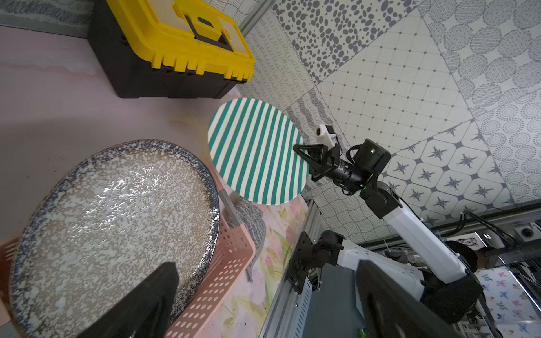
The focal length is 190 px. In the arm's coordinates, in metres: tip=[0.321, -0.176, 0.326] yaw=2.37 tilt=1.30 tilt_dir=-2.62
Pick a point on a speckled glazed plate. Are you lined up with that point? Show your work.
Speckled glazed plate: at (128, 215)
Where the gripper would land if lowered straight down: (113, 316)
Error right in the picture ≈ -0.045 m (measured in the arm's xy plane; from this camera angle, the point appears right of the landing spot)
Error up in the picture ≈ 0.098 m
Picture right, in the arm's axes = (cos(yaw), sin(yaw)) = (cos(2.37), sin(2.37)) = (-0.717, 0.697)
Picture up, in the arm's axes = (-sin(yaw), cos(yaw)) = (-0.697, -0.717)
Move = error right * picture right + error up * picture up = -0.045 * (-0.717, 0.697) + 0.098 * (-0.697, -0.717) = (-0.036, -0.102) m
Goal = tip + move = (0.321, -0.176) + (-0.036, -0.102) = (0.285, -0.278) m
Length of the move = sqrt((-0.036)^2 + (-0.102)^2) = 0.108 m
Lined up (within 0.02 m)? 0.108 >= 0.02, so no
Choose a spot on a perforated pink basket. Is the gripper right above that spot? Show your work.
Perforated pink basket: at (235, 247)
Where the gripper would land if lowered straight down: (113, 316)
Error right in the picture ≈ 0.168 m
Error up in the picture ≈ 0.120 m
Picture right, in the arm's axes = (cos(yaw), sin(yaw)) = (cos(2.37), sin(2.37)) = (-0.717, 0.697)
Picture up, in the arm's axes = (-sin(yaw), cos(yaw)) = (-0.697, -0.717)
Move = error right * picture right + error up * picture up = 0.168 * (-0.717, 0.697) + 0.120 * (-0.697, -0.717) = (-0.204, 0.031) m
Goal = tip + move = (0.321, -0.176) + (-0.204, 0.031) = (0.117, -0.145) m
Length of the move = sqrt((-0.204)^2 + 0.031^2) = 0.206 m
Lined up (within 0.02 m)? 0.206 >= 0.02, so no
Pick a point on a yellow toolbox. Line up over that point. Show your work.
Yellow toolbox: at (172, 48)
Where the gripper would land if lowered straight down: (113, 316)
Error right in the picture ≈ -0.107 m (measured in the arm's xy plane; from this camera angle, the point appears right of the landing spot)
Error up in the picture ≈ 0.348 m
Picture right, in the arm's axes = (cos(yaw), sin(yaw)) = (cos(2.37), sin(2.37)) = (-0.717, 0.697)
Picture up, in the arm's axes = (-sin(yaw), cos(yaw)) = (-0.697, -0.717)
Move = error right * picture right + error up * picture up = -0.107 * (-0.717, 0.697) + 0.348 * (-0.697, -0.717) = (-0.166, -0.324) m
Goal = tip + move = (0.321, -0.176) + (-0.166, -0.324) = (0.155, -0.500) m
Length of the move = sqrt((-0.166)^2 + (-0.324)^2) = 0.364 m
Lined up before moving (within 0.02 m)? 0.364 >= 0.02, so no
